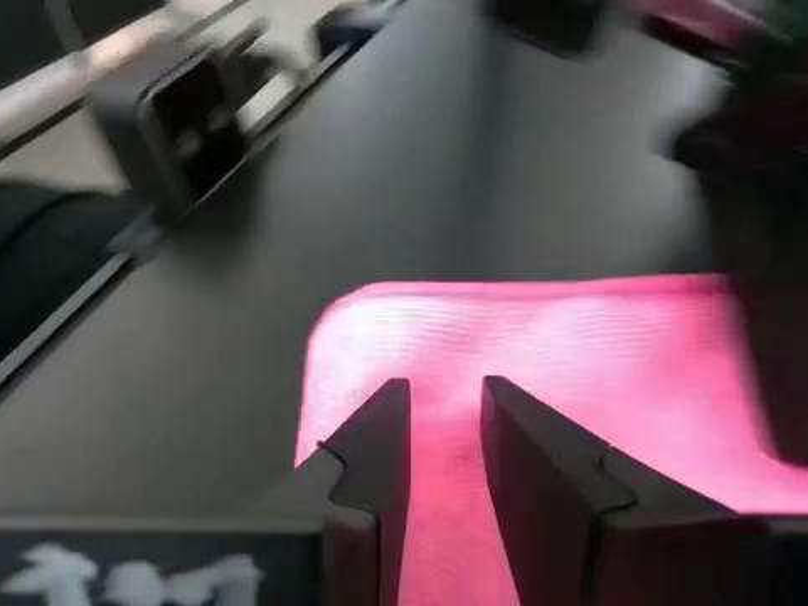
Please say if the pink towel near <618, 347> is on the left or right of the tool.
=> Right
Estimate how much forward motion is left before the fingertips come level with the pink towel near <618, 347>. (in cm) Roughly is fine.
=> 3 cm
